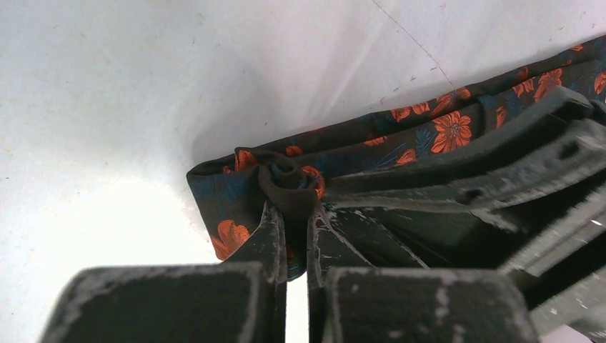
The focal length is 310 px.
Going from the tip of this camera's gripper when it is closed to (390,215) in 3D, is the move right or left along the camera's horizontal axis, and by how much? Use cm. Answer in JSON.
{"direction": "right", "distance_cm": 4.1}

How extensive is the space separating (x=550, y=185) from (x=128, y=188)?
0.534 ft

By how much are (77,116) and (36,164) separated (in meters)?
0.025

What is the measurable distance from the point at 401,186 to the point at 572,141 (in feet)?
0.228

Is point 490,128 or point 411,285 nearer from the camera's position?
point 411,285

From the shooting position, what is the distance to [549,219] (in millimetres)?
97

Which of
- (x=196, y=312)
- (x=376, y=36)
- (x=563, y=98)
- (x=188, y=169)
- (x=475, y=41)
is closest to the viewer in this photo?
(x=196, y=312)

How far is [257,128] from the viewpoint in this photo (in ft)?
0.530

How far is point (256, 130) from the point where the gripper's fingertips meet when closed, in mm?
47

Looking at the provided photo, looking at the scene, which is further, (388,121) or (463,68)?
(463,68)

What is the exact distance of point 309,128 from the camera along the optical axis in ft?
0.583

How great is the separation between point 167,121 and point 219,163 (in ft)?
0.101

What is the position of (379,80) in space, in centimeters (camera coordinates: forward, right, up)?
(19.0, 4.6, 5.7)

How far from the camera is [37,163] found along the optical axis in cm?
12.0

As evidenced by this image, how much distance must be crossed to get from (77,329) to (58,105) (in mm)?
120

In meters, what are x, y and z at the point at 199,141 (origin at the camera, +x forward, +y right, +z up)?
(0.149, -0.051, 0.015)

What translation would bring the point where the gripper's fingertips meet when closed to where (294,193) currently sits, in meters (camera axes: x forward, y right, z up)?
(-0.025, -0.002, 0.009)

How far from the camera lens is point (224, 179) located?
139 millimetres

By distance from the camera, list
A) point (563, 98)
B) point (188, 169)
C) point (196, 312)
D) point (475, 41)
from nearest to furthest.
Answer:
point (196, 312) < point (563, 98) < point (188, 169) < point (475, 41)

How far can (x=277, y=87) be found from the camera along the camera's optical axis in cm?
15.8

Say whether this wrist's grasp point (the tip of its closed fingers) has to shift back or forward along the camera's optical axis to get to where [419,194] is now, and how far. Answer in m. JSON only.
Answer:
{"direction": "back", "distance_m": 0.019}

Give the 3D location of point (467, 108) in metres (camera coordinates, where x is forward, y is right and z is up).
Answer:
(0.221, 0.117, 0.046)

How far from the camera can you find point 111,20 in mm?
116

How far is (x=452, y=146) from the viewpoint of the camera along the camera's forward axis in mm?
221

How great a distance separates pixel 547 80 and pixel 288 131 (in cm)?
23.9

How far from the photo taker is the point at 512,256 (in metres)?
0.107

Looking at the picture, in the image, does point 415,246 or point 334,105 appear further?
point 334,105
